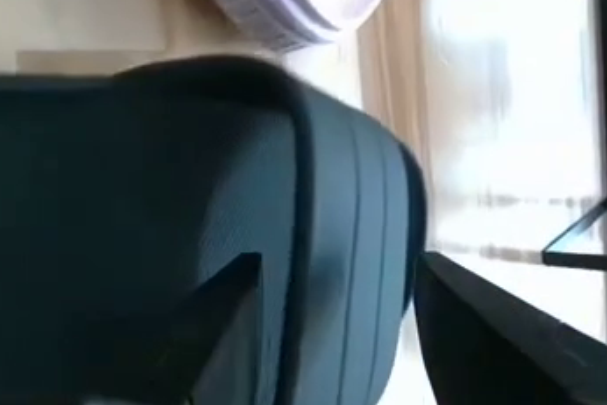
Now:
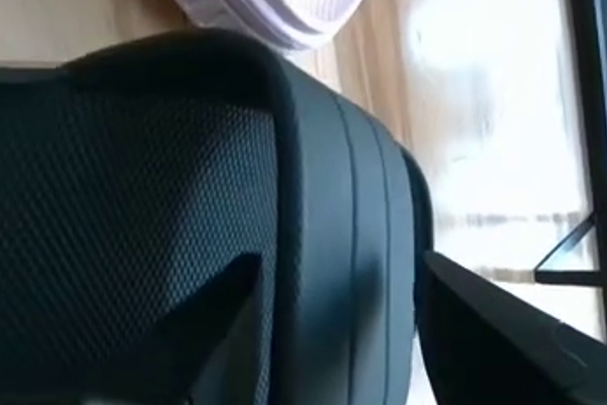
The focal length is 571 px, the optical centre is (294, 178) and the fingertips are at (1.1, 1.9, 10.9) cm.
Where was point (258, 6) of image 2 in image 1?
[287, 6]
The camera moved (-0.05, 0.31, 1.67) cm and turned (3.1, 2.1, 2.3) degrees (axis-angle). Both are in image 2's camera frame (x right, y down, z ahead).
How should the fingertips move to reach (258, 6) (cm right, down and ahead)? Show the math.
Match in image 1: (287, 6)
Lens distortion: small
Corrected for the turn = (287, 6) rotated by (-3.1, -2.1, -2.3) degrees = (260, 40)
Parallax in y = 40 − 6 = 34 px
Pixels from centre = 40 − 178 = -138 px
Depth = (focal length × move down − pixels from centre × move ahead) ÷ parallax = (571 × 0.31 − (-138) × 1.67) ÷ 34 = (177.01 − (-230.46)) ÷ 34 = 407.47 ÷ 34 = 12.0 cm
Right of the camera = (x − centre x) × depth ÷ focal length = (258 − 294) × 12.0 ÷ 571 = -0.8 cm
Down from the camera = (y − centre y) × depth ÷ focal length = (6 − 178) × 12.0 ÷ 571 = -3.6 cm
From the fingertips = (right, down, depth) − fingertips = (-0.8, -3.6, 12.0) − (1.1, 1.9, 10.9) = (-1.9, -5.5, 1.1) cm
Between the fingers? no
